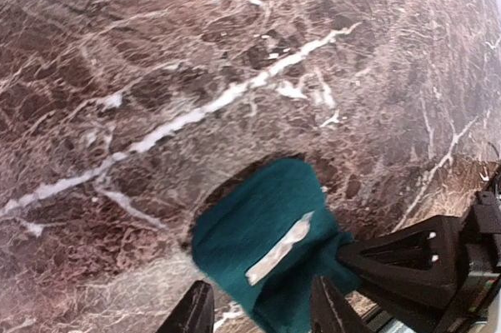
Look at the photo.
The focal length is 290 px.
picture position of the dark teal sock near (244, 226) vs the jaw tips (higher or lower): higher
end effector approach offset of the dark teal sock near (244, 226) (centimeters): 5
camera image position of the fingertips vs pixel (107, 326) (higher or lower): higher
